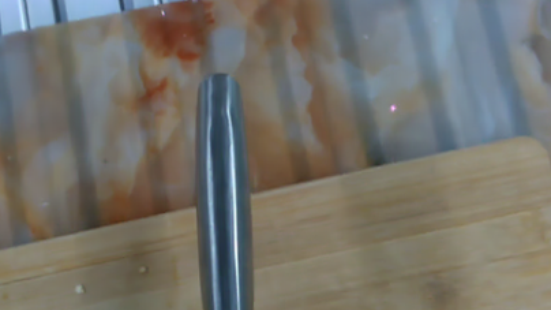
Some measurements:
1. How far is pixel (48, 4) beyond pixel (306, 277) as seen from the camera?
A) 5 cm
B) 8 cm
A
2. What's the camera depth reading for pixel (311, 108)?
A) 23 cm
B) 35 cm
B
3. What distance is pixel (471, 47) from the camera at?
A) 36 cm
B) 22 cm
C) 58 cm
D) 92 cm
A
